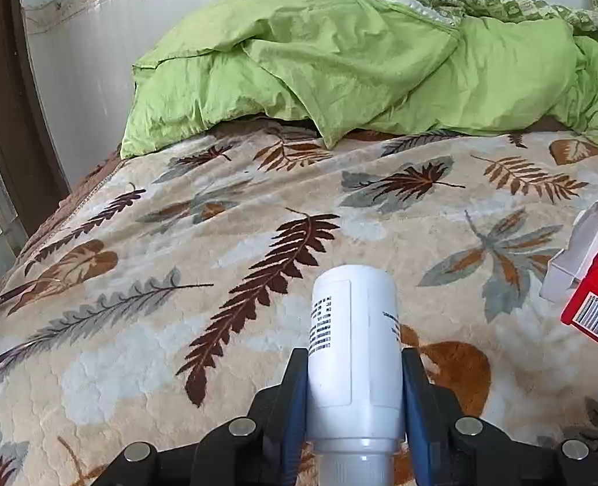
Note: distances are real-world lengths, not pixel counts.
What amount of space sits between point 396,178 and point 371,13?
1.199 ft

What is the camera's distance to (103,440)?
18.3 centimetres

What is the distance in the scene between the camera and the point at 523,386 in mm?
170

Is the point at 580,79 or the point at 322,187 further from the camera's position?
the point at 580,79

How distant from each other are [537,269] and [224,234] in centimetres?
30.6

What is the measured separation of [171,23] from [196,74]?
386 mm

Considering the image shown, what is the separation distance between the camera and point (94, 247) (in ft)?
1.333

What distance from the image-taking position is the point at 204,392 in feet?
0.692

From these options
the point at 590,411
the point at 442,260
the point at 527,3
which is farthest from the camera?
the point at 527,3

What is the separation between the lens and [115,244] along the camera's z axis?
409 mm

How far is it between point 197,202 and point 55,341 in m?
0.252

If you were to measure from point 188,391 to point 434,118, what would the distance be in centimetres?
57.5

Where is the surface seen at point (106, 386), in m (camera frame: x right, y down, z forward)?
(-0.149, 0.102, 0.222)

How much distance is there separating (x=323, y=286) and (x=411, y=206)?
290 mm

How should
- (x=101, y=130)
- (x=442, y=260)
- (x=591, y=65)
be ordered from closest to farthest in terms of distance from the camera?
(x=442, y=260), (x=591, y=65), (x=101, y=130)

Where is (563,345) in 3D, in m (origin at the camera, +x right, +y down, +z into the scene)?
(0.179, 0.069, 0.186)

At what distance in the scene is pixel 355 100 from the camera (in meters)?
0.538

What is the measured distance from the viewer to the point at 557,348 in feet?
0.607

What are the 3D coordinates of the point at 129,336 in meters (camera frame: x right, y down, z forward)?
(-0.144, 0.074, 0.265)

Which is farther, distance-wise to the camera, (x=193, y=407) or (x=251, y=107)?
(x=251, y=107)

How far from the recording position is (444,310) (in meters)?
0.242

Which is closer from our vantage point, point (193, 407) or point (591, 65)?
point (193, 407)

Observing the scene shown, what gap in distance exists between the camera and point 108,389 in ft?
0.721
